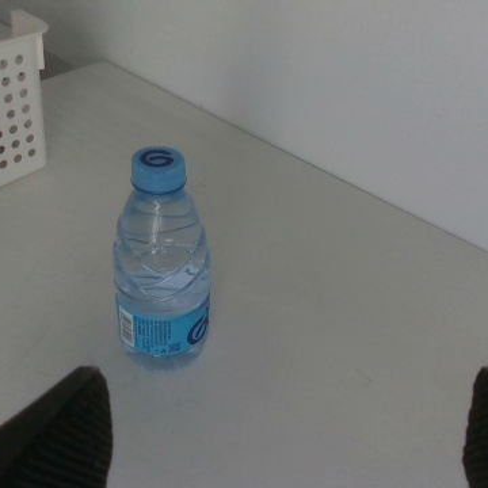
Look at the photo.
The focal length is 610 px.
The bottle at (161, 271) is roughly 59mm across.
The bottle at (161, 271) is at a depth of 368mm.
